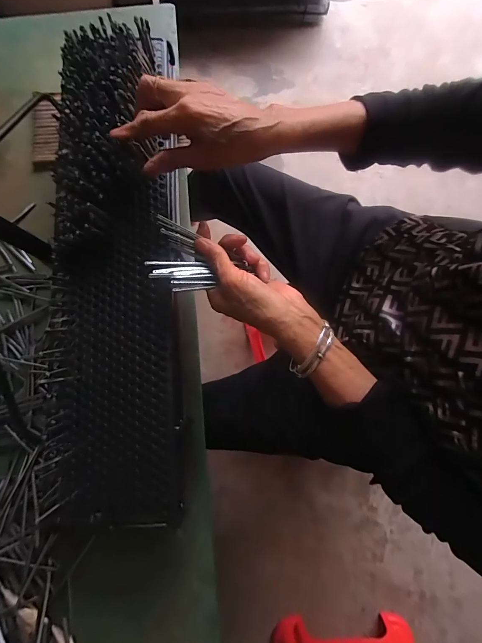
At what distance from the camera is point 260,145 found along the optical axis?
29.4 cm

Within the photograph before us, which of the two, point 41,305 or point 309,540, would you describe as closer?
point 41,305

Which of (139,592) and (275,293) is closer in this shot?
(275,293)

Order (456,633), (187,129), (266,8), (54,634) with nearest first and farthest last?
(187,129) → (54,634) → (456,633) → (266,8)

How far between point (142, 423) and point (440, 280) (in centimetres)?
32.7

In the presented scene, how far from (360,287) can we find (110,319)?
319 millimetres

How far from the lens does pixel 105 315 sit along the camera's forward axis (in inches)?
14.39

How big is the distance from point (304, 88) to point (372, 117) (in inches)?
43.40

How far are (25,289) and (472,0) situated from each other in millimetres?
1900

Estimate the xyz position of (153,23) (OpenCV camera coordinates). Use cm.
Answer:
(-15.2, -52.0, 51.6)

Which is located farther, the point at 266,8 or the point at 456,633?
the point at 266,8

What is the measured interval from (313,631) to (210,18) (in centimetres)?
197.8

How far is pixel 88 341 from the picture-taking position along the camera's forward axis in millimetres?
362

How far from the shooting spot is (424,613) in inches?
38.74

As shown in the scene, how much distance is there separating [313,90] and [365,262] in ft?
3.66

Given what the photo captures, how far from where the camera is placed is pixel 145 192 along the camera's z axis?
373 millimetres

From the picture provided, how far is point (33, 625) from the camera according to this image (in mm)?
395

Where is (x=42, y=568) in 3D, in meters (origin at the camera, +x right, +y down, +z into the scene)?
(-0.244, 0.302, 0.409)

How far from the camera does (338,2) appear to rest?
1.19 meters

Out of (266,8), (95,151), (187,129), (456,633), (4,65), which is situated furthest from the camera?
(266,8)

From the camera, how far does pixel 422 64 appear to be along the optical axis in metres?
1.25

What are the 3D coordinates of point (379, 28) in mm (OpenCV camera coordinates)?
(554, -1174, 1201)

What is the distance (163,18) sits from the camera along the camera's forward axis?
1.679 ft
